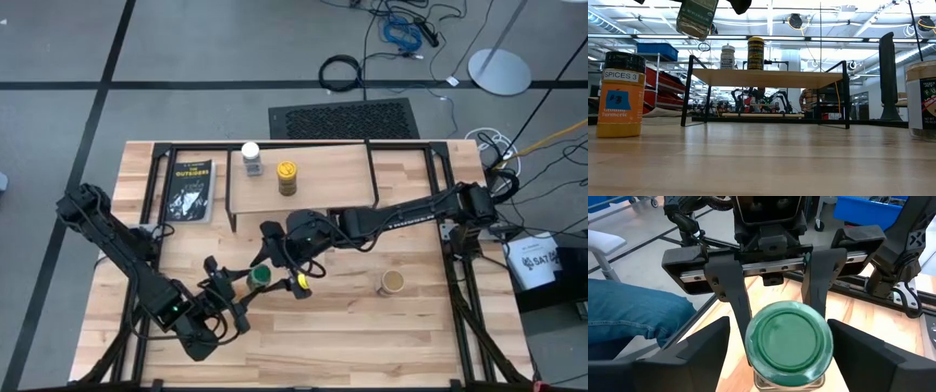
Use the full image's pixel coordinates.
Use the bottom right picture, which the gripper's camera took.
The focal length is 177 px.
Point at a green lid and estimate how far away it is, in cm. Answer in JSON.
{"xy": [789, 337], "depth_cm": 8.7}
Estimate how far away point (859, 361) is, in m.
0.077
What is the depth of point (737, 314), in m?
0.133
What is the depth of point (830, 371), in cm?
32.2
